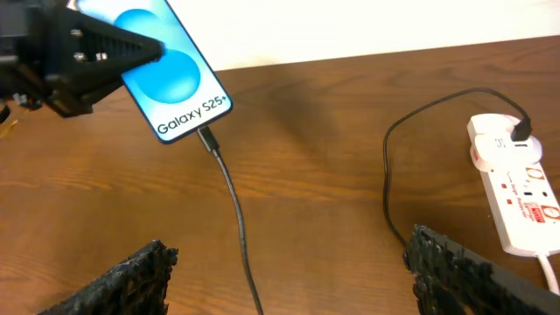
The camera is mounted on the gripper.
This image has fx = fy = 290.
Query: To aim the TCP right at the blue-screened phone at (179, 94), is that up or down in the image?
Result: up
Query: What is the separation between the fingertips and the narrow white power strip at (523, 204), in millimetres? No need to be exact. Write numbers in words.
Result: three hundred ninety-three millimetres
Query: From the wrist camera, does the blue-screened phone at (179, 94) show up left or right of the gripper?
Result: left
